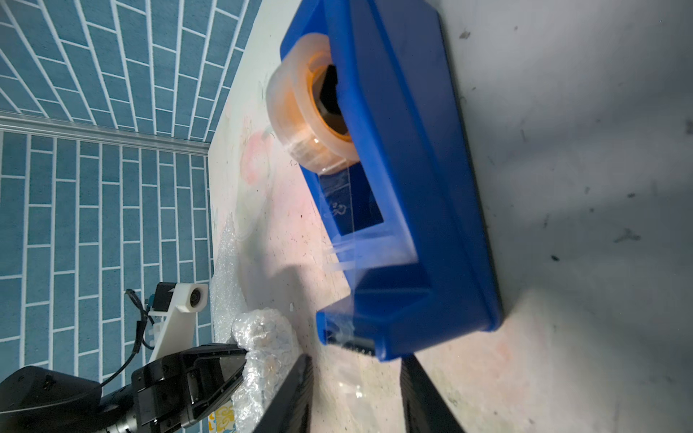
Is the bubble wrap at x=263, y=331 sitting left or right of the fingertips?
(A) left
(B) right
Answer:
(A) left
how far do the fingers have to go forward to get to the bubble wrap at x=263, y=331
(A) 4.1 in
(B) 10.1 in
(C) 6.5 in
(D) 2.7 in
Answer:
(A) 4.1 in
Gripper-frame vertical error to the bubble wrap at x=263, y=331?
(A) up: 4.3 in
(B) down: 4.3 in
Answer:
(B) down: 4.3 in
